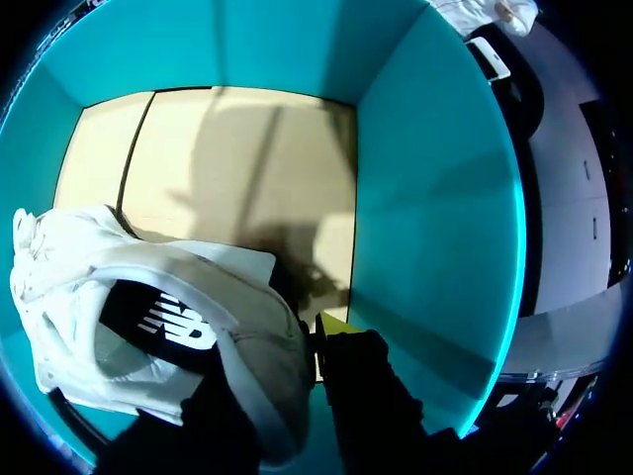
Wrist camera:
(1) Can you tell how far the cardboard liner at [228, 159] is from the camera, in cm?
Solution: The cardboard liner at [228, 159] sits about 15.3 centimetres away.
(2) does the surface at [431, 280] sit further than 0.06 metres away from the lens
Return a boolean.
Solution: True
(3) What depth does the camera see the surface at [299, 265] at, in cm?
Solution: I'd say 16.2 centimetres.
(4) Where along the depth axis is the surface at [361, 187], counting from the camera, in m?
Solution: About 0.168 metres from the camera.
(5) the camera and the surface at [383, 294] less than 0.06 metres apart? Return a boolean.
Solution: False
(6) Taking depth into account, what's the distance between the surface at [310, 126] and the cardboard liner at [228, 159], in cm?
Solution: It comes to 7.7 centimetres.
